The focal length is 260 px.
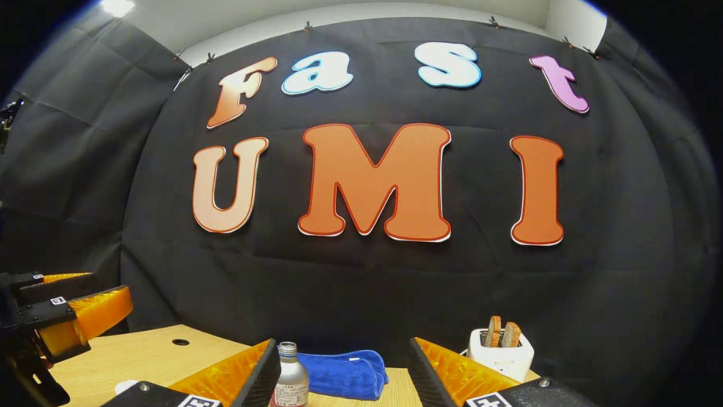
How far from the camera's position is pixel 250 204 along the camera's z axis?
0.648 metres

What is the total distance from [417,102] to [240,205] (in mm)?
576

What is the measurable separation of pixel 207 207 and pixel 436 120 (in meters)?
0.708

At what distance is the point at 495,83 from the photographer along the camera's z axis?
59.7cm

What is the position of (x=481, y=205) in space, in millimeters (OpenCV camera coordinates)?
(270, -3, 529)

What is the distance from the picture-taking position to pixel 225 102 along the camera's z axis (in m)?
0.817

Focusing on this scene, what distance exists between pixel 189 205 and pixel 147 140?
0.609 metres

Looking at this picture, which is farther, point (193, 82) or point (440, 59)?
point (193, 82)

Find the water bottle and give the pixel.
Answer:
(288, 397)

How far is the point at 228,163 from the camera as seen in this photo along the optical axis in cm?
70.8

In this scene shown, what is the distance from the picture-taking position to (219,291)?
2.050 feet

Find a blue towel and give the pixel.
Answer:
[343,374]

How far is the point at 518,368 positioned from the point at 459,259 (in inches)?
11.74

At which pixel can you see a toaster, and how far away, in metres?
[501, 351], 0.315 metres

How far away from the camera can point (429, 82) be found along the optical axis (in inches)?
25.22

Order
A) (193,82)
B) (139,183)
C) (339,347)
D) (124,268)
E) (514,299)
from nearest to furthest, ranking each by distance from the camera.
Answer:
(514,299) < (339,347) < (124,268) < (139,183) < (193,82)

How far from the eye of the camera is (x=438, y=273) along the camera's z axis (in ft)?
1.731

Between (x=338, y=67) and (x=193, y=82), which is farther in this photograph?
(x=193, y=82)

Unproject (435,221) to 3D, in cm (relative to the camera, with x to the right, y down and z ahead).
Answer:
(16.3, 4.2, 54.1)

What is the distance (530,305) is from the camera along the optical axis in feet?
1.519
